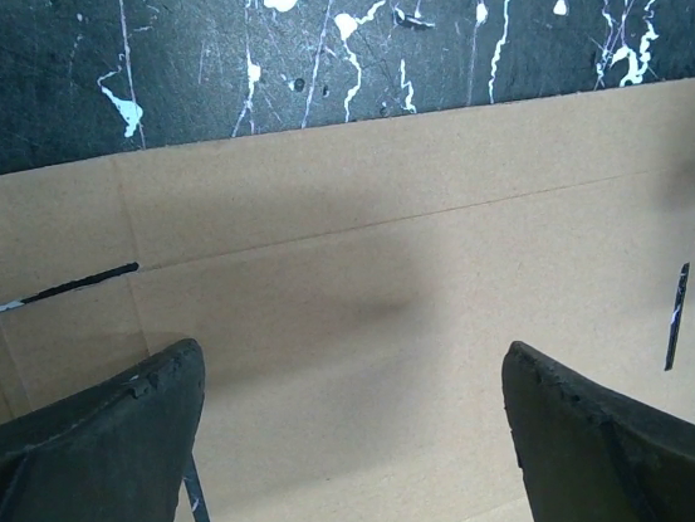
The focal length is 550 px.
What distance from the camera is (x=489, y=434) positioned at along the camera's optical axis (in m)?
0.20

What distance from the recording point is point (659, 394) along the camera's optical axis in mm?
230

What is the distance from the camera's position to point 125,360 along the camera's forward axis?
144 millimetres

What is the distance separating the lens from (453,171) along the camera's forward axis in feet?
0.53

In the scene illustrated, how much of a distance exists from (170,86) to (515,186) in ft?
0.34

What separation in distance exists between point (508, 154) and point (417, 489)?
0.12 metres

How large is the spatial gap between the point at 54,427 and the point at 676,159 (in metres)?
0.20

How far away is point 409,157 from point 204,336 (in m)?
0.08

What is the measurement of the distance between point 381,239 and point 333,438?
68 mm

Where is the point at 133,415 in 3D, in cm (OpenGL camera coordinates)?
(-4.0, -2.9, -10.2)

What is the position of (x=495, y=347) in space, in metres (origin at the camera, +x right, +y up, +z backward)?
(0.052, -0.031, -0.189)

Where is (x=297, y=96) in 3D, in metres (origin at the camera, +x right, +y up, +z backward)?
(-0.013, 0.042, -0.140)

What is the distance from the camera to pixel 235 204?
143 millimetres

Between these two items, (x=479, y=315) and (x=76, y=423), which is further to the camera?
(x=479, y=315)

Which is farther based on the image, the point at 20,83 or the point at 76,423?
the point at 20,83

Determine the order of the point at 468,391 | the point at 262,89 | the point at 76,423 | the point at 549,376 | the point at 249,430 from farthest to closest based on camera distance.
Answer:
the point at 468,391 → the point at 249,430 → the point at 262,89 → the point at 549,376 → the point at 76,423

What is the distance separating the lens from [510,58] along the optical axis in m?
0.16

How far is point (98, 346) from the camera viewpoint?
0.461ft

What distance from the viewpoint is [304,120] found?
14.3 centimetres

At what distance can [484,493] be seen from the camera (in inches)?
8.27

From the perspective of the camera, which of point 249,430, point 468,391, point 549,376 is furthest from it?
point 468,391

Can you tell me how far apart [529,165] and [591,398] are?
0.307ft
